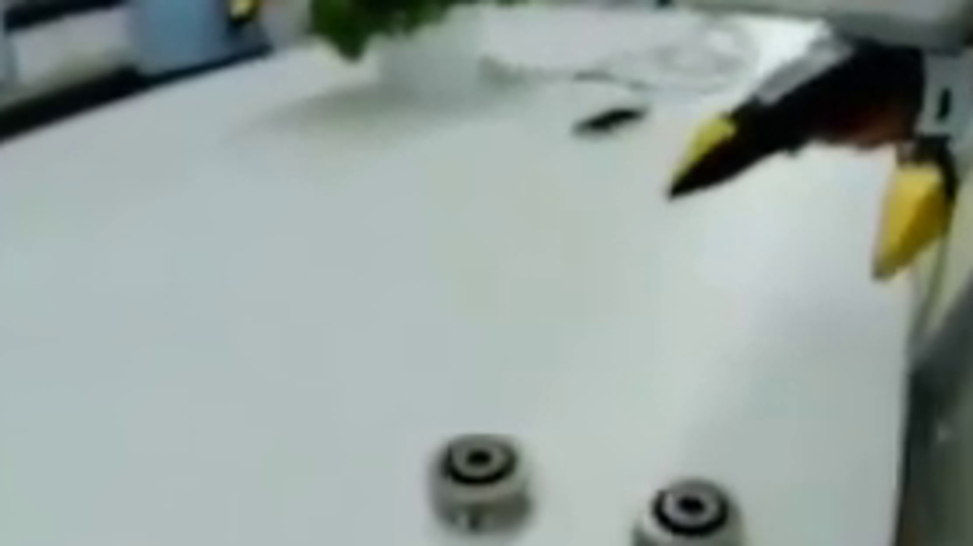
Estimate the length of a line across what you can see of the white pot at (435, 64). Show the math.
Real size ≈ 13.4 cm
Edge pixels: (380, 58), (481, 51)
Size in the image = √((481 - 380)² + (58 - 51)²) = 101 px
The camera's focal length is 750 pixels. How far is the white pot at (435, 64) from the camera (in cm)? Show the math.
Distance from the camera = focal length · real size / size in the image = 750 · 13.4 / 101 = 99.5 cm
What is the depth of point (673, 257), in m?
0.497
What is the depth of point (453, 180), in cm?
66.4
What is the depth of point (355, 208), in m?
0.614
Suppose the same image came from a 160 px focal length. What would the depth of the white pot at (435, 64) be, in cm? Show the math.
Distance from the camera = focal length · real size / size in the image = 160 · 13.4 / 101 = 21.2 cm
